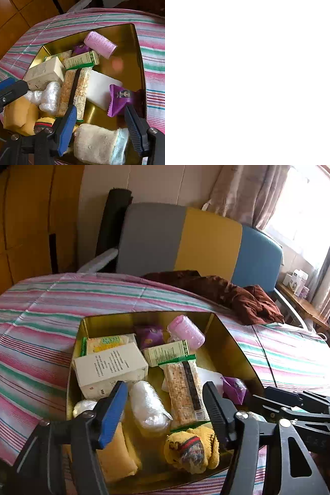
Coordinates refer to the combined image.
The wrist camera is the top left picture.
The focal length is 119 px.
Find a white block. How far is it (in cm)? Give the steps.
Pixel: (101, 91)
Opposite edges: (93, 103), (107, 75)
Apparent size = √((107 − 93)² + (103 − 75)²) = 31 px
Real size ≈ 5.7 cm
Distance from the camera = focal length × real size ÷ apparent size = 119 × 5.7 ÷ 31 = 21.9 cm
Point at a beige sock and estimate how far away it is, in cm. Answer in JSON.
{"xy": [99, 145], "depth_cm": 12.1}
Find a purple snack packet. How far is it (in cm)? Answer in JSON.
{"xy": [119, 97], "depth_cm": 16.6}
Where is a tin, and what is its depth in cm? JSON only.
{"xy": [139, 56], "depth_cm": 19.1}
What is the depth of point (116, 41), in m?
0.290
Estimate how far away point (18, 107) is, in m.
0.179
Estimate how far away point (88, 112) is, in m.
0.206
